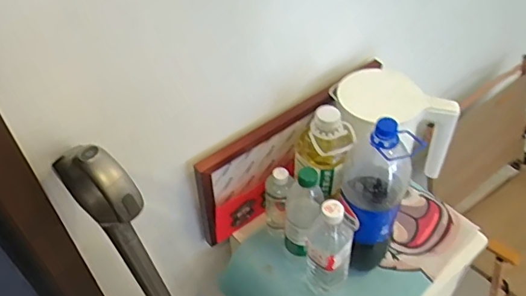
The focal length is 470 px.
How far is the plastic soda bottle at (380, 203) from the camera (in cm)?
75.5
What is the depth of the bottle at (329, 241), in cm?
75.7
